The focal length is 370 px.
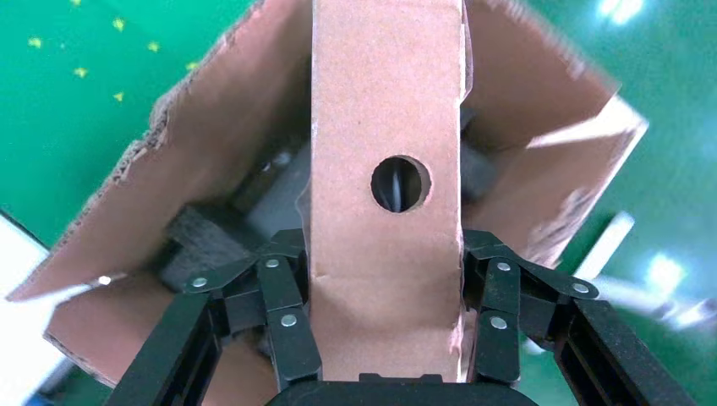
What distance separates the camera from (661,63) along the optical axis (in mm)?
529

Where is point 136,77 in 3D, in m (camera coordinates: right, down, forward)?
(-0.283, -0.163, 0.461)

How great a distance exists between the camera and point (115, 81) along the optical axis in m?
0.459

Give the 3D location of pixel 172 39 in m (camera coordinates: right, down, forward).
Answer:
(-0.238, -0.211, 0.461)

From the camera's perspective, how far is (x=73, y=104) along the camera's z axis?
1.493 ft

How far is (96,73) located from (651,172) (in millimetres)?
773

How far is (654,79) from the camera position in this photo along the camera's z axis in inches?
20.88

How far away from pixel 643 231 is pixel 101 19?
0.796 meters

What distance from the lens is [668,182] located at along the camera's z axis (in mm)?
544

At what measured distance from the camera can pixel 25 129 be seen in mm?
450

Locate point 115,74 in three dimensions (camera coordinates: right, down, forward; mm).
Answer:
(-308, -167, 458)

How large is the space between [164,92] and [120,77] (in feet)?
0.184

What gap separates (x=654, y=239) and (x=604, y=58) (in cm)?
27.8

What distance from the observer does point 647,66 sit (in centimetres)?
52.8

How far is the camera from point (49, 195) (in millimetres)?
457

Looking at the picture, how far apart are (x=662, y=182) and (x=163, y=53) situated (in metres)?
0.719

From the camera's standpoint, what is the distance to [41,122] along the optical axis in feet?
1.483

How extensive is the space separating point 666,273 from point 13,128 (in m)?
0.919
